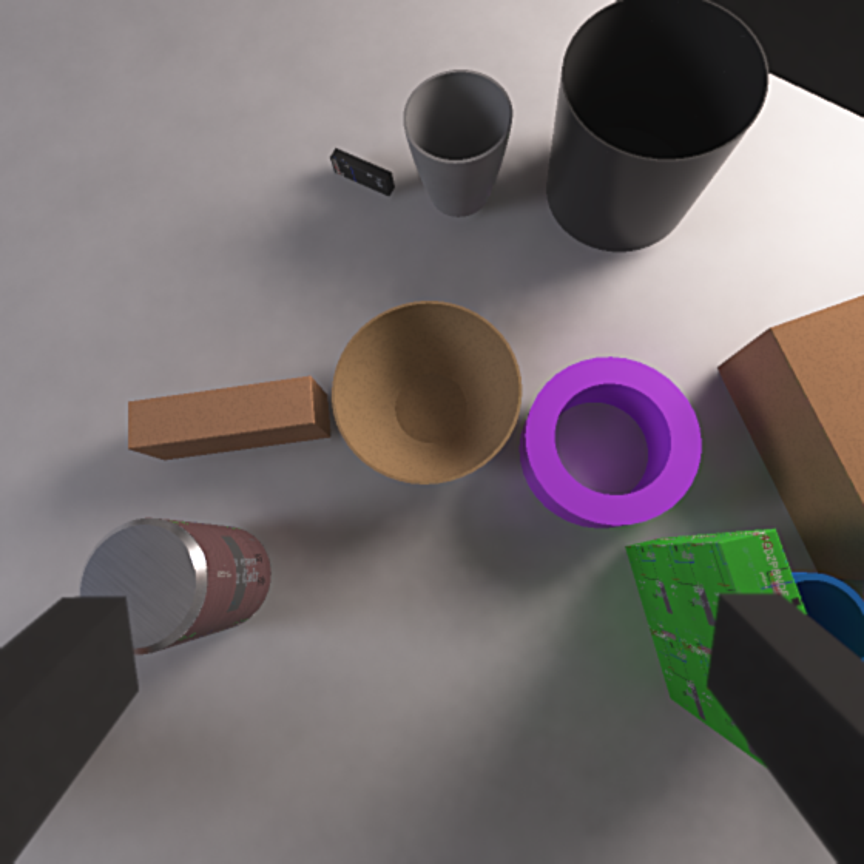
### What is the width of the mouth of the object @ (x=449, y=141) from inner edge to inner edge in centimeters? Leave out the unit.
7

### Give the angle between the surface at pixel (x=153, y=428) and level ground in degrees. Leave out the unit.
0

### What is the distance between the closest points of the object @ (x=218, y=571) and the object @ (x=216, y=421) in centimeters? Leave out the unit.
6

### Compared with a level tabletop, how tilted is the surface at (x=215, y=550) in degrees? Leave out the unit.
90

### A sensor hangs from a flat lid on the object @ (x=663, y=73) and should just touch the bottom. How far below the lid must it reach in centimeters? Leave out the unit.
11

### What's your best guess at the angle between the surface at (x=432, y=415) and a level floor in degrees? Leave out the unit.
0

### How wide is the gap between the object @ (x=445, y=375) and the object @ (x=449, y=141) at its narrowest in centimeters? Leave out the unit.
9

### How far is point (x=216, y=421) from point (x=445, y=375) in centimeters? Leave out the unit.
17

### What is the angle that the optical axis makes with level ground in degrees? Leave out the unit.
77

